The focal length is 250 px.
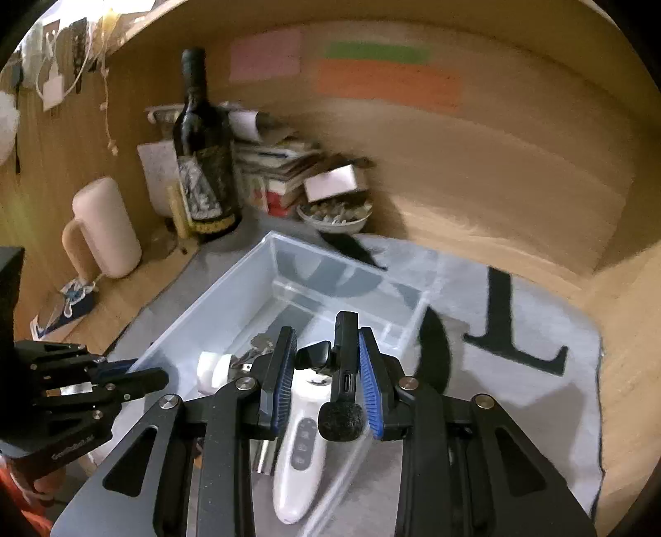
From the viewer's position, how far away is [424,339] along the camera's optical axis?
0.254 m

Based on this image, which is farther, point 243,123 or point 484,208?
point 484,208

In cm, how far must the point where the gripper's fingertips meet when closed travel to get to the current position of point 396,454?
13.3

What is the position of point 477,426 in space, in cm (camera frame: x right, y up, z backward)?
(4.3, -4.3, -5.3)

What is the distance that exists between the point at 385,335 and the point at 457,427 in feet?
0.620

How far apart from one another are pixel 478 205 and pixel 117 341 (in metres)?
0.536

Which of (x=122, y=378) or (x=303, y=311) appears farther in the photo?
(x=303, y=311)

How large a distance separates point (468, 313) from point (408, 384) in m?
0.250

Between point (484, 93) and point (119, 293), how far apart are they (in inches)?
23.36

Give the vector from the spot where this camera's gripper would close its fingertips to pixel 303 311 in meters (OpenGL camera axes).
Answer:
(-0.024, -0.004, -0.149)

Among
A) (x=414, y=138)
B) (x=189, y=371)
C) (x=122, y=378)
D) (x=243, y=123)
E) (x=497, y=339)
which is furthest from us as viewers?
(x=414, y=138)

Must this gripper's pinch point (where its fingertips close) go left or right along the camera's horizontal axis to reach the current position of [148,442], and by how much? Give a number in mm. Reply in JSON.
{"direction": "left", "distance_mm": 51}

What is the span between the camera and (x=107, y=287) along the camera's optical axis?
303 mm

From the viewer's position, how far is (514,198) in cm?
28.5

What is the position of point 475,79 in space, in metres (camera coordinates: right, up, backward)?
(0.196, 0.253, -0.213)

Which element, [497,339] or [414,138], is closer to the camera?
[497,339]

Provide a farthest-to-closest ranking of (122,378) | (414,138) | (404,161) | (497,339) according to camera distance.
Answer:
(404,161) → (414,138) → (497,339) → (122,378)

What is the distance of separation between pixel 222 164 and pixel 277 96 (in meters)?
0.186

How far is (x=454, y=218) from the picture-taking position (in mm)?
353

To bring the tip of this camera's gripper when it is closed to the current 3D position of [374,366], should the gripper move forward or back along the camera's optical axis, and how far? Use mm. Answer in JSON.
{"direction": "back", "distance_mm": 42}

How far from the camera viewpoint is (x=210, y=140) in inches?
9.81

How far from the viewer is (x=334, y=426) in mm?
93

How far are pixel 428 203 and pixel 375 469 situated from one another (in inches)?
14.00

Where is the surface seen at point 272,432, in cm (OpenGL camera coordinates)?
(-1.5, -4.6, -6.3)

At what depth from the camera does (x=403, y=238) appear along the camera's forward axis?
414 millimetres

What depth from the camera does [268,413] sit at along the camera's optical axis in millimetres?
66

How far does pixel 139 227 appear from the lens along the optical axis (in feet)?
1.234
